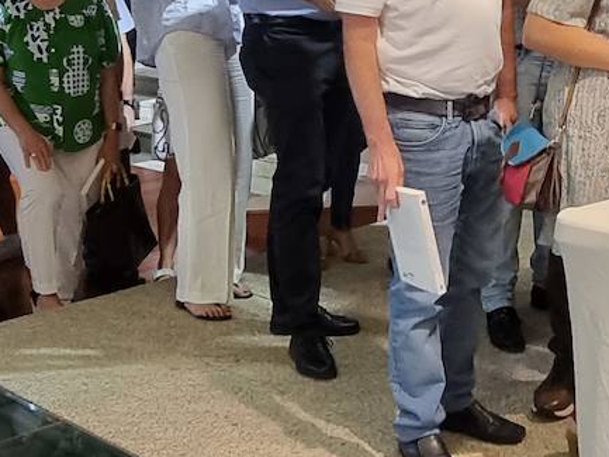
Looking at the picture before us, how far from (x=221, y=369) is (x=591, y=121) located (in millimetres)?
1483

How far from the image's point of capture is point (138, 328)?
143 inches

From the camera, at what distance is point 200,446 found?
9.31 ft

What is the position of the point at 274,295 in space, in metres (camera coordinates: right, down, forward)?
(-0.08, 0.19, 3.38)

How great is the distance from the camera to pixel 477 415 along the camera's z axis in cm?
266

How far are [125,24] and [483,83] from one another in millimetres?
2547

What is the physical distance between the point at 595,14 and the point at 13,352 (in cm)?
210

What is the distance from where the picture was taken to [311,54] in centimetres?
308

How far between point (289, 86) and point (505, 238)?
81cm

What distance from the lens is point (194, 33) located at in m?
3.47

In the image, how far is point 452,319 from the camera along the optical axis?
2.53 metres

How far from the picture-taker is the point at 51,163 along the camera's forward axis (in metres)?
3.69

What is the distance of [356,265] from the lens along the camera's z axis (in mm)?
4101

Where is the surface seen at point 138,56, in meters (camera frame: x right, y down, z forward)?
(-0.53, -0.56, 3.82)

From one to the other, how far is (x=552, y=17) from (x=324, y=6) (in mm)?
1007

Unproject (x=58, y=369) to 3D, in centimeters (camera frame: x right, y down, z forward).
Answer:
(-67, 38, 338)

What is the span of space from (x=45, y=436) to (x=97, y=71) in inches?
48.3

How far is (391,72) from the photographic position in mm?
2314
